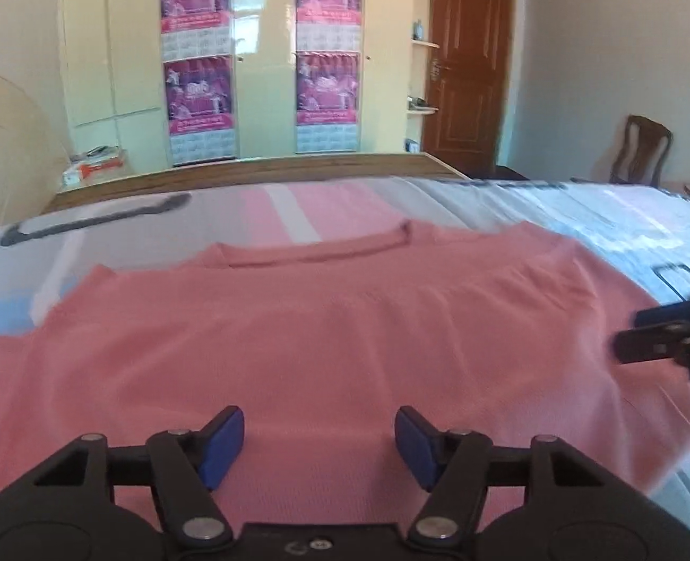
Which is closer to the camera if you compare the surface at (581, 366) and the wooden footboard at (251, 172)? surface at (581, 366)
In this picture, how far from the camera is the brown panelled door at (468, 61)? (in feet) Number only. 9.4
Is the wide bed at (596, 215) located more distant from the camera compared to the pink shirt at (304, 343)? yes
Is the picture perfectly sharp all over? No, it looks somewhat soft and grainy, and the dark object at the right edge is blurred.
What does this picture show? A pink garment is spread out on a bed in a room with cream cupboards, a brown door and a wooden chair, with black and blue gripper parts at the bottom edge.
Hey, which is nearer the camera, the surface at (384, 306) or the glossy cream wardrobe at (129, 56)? surface at (384, 306)
